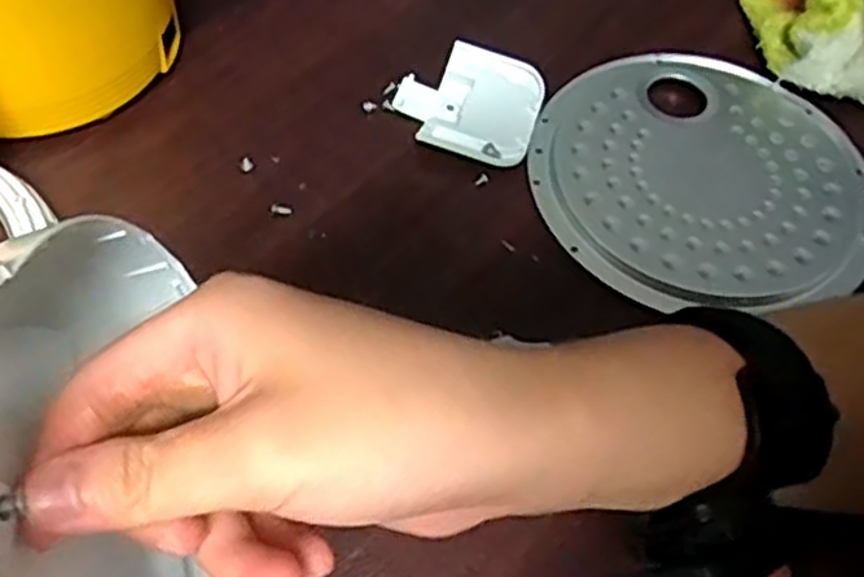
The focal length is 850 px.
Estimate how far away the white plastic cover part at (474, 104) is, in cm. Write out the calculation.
Edges: (390, 88), (532, 135)
Real size ≈ 8.5 cm
Size in the image = sqrt((532 - 390)^2 + (135 - 88)^2) = 150 px
Distance from the camera = focal length * real size / size in the image = 850 * 8.5 / 150 = 48.2 cm
